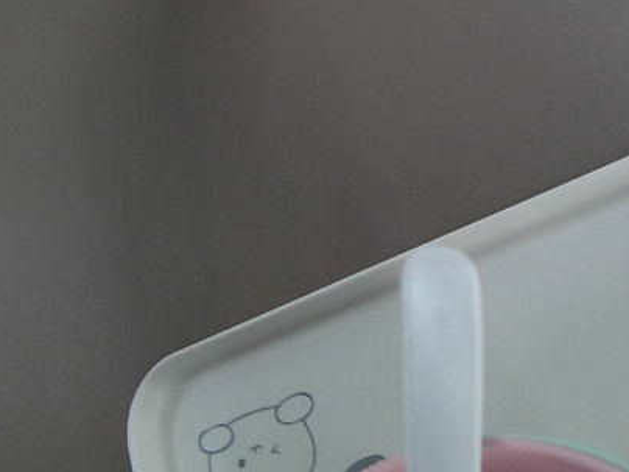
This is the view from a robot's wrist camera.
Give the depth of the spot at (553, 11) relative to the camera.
around 30.6 cm
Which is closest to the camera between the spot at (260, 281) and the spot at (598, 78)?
the spot at (598, 78)
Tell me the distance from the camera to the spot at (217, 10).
around 39.0 cm
